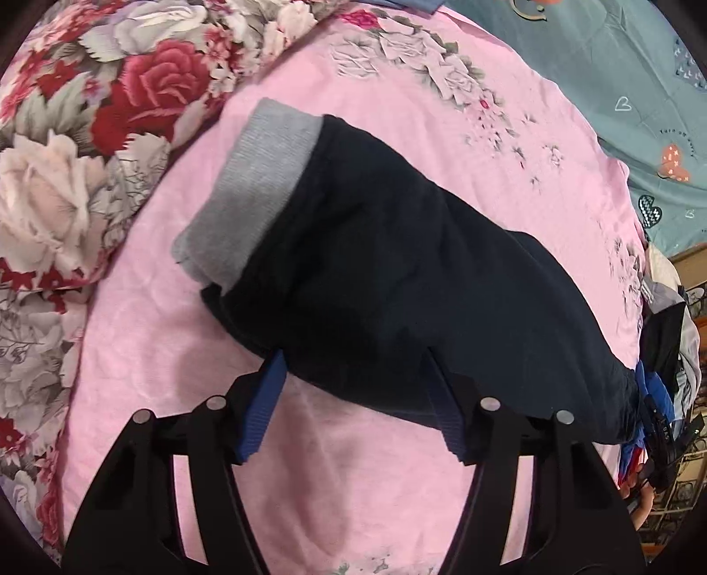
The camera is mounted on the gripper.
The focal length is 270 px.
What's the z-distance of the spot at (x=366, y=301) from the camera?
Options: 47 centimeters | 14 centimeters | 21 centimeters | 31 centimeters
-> 14 centimeters
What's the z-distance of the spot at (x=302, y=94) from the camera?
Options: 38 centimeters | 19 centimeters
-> 19 centimeters
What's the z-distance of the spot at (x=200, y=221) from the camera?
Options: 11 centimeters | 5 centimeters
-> 11 centimeters
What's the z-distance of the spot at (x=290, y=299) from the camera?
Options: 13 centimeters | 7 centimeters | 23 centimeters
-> 13 centimeters
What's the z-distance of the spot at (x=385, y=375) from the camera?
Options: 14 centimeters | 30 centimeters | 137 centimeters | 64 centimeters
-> 14 centimeters
